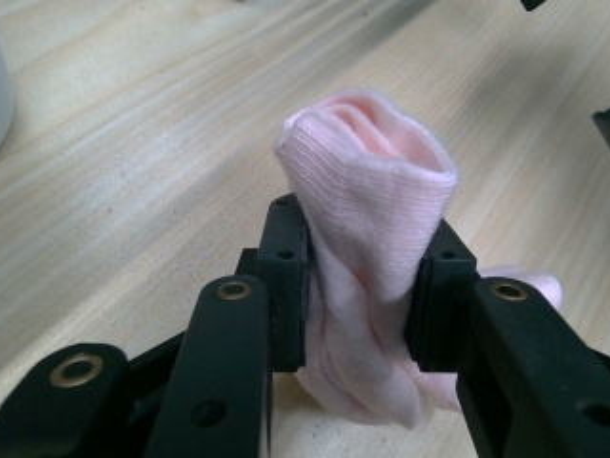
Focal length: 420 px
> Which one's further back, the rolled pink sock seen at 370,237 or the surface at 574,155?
surface at 574,155
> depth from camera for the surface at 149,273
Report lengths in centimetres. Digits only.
11.8
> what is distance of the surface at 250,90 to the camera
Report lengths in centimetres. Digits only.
15.0
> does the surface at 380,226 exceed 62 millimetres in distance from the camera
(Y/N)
Y
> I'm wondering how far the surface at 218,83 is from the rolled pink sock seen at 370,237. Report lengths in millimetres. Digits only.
95
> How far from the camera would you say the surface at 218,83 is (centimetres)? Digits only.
14.7
